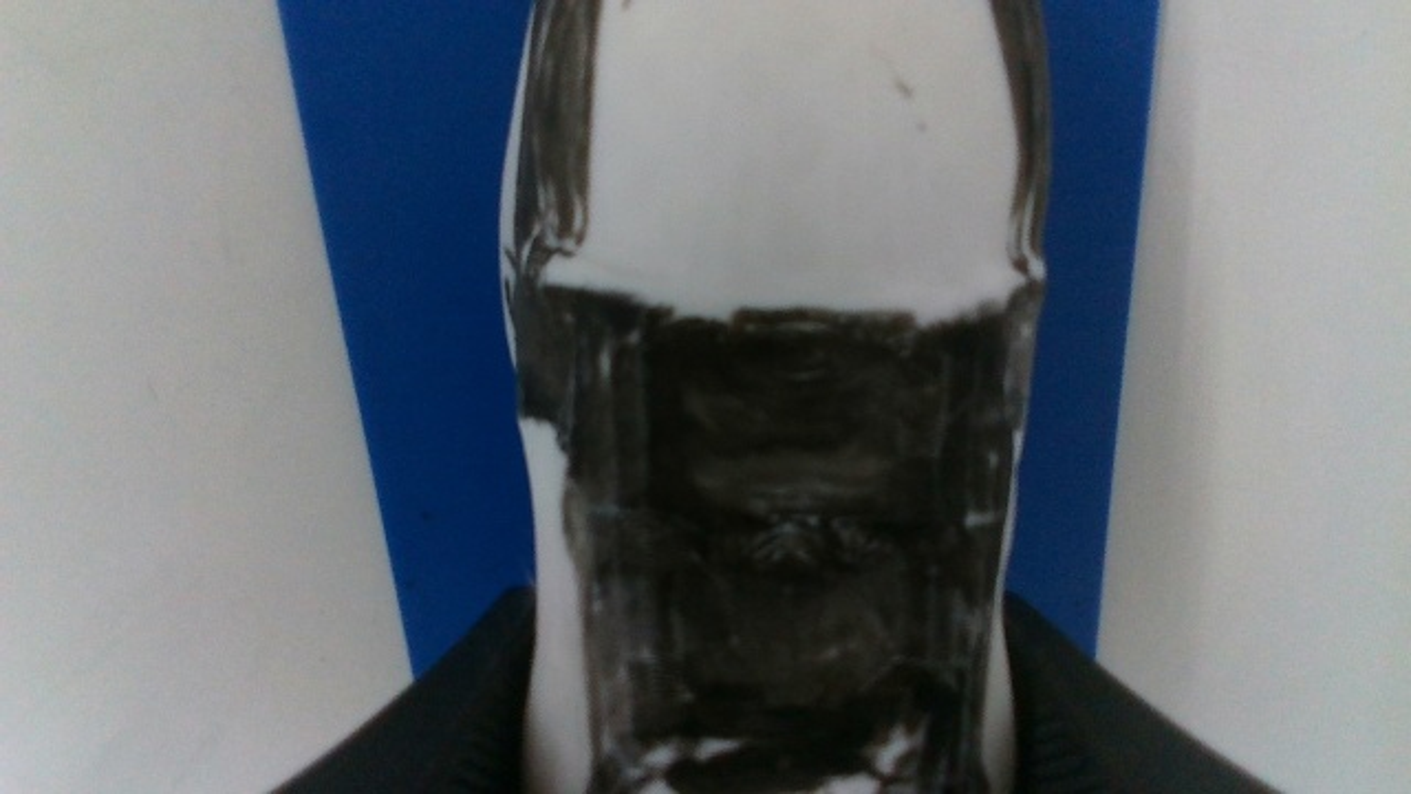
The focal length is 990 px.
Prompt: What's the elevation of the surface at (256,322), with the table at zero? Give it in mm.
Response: 0 millimeters

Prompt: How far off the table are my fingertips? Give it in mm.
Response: 17 millimeters

